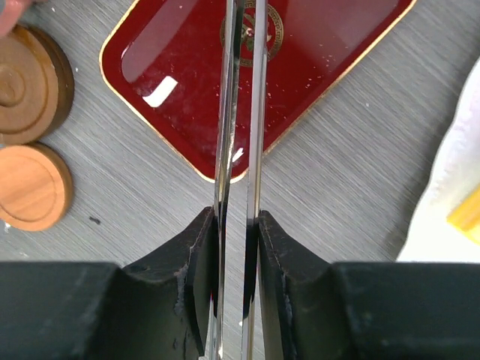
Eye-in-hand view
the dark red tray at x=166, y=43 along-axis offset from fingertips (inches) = 7.1
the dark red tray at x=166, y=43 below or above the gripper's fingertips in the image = above
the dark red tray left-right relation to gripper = left
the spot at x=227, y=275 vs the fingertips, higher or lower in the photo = lower
